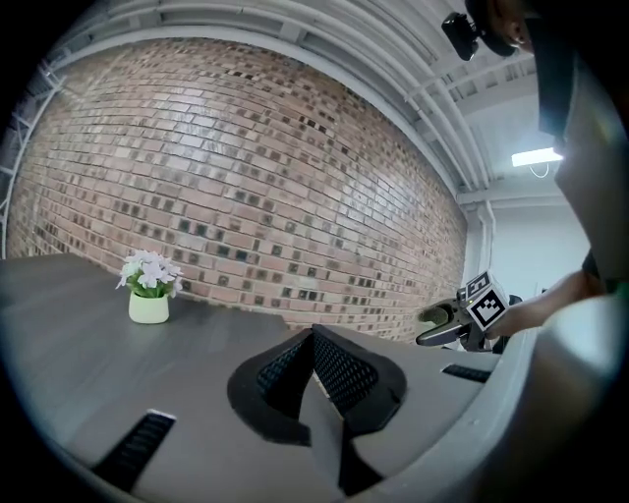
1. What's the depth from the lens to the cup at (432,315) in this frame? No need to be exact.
28 cm, roughly.
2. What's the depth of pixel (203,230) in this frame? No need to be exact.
52 cm, roughly.
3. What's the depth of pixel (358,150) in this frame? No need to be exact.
81 cm, roughly.
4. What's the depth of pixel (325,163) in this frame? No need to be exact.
72 cm, roughly.
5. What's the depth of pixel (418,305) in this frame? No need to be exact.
120 cm, roughly.
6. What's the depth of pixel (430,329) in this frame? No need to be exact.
23 cm, roughly.
